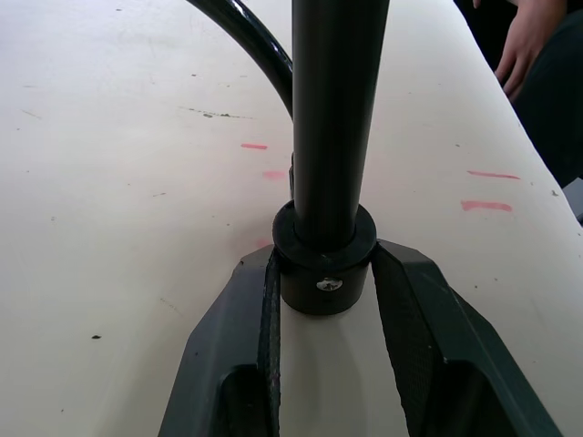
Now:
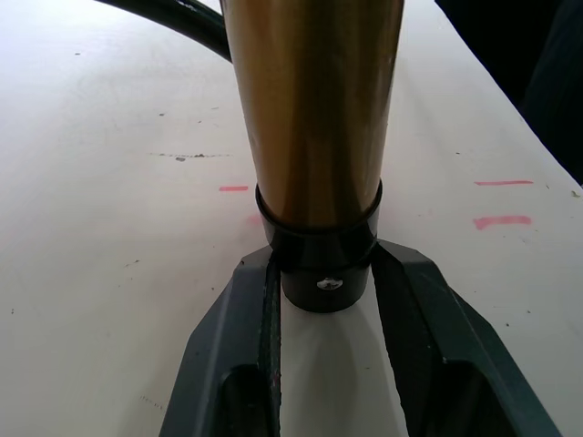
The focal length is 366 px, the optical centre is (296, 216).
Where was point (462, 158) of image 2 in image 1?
[460, 150]
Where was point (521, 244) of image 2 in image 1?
[499, 226]
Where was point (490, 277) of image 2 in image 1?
[468, 248]
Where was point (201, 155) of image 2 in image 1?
[227, 115]
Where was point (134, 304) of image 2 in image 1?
[159, 227]
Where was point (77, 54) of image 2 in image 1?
[119, 10]
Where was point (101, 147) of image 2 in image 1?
[137, 95]
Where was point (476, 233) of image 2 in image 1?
[462, 212]
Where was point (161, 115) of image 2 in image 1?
[194, 75]
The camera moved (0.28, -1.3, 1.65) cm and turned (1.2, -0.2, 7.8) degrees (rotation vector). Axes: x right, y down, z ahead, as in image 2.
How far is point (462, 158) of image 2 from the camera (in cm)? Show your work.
Same point in image 1: (460, 150)
Lens distortion: small
Without the rotation = (460, 150) rotated by (-1.2, 0.2, -7.8) degrees = (451, 136)
Shift in y = 136 - 158 = -22 px
Pixels from centre = 136 - 216 = -80 px
Depth = (focal length * move down - pixels from centre * move ahead) / shift = (366 * (-1.3) - (-80) * 1.65) / (-22) = (-475.8 - (-132)) / (-22) = -343.8 / (-22) = 15.6 cm
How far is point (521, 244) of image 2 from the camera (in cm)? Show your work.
Same point in image 1: (499, 226)
Lens distortion: small
Without the rotation = (499, 226) rotated by (-1.2, 0.2, -7.8) degrees = (501, 206)
Shift in y = 206 - 244 = -38 px
Pixels from centre = 206 - 216 = -10 px
Depth = (focal length * move down - pixels from centre * move ahead) / shift = (366 * (-1.3) - (-10) * 1.65) / (-38) = (-475.8 - (-16.5)) / (-38) = -459.3 / (-38) = 12.1 cm
